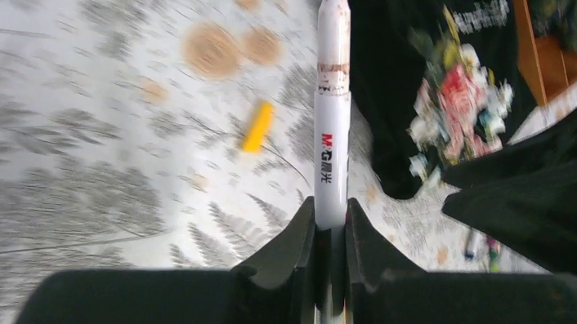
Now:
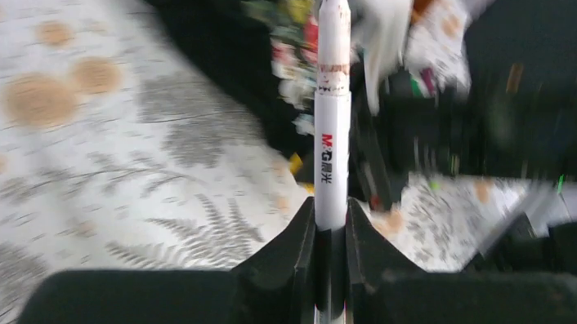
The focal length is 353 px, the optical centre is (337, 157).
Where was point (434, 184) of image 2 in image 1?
[494, 266]
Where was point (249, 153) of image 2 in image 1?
[353, 168]
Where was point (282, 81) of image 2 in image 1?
[417, 116]
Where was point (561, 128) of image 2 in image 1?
moved
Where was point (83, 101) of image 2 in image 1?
[242, 64]
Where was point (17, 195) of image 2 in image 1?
[161, 127]
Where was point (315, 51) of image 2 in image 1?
[446, 96]
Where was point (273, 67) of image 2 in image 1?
[416, 100]
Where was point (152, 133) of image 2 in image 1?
[284, 115]
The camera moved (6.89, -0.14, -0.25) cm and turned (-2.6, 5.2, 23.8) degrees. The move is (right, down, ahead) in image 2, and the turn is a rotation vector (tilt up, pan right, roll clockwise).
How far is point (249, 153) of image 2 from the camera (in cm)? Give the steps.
Match in image 1: (353, 168)
Lens distortion: small
With the camera's turn undone = (353, 168) rotated by (2.6, -5.2, -23.8) degrees = (322, 152)
Shift in x = 322 - 249 = 73 px
Pixels from centre = 322 - 337 = -15 px
Depth = (focal length * move right - pixels from centre * move ahead) / shift = (353 * 6.89 - (-15) * (-0.25)) / 73 = (2432.17 - 3.75) / 73 = 2428.42 / 73 = 33.3 cm
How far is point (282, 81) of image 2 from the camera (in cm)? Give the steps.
Match in image 1: (417, 116)
Lens distortion: small
With the camera's turn undone = (417, 116) rotated by (2.6, -5.2, -23.8) degrees = (359, 79)
Shift in x = 359 - 282 = 77 px
Pixels from centre = 359 - 337 = 22 px
Depth = (focal length * move right - pixels from centre * move ahead) / shift = (353 * 6.89 - 22 * (-0.25)) / 77 = (2432.17 - (-5.5)) / 77 = 2437.67 / 77 = 31.7 cm
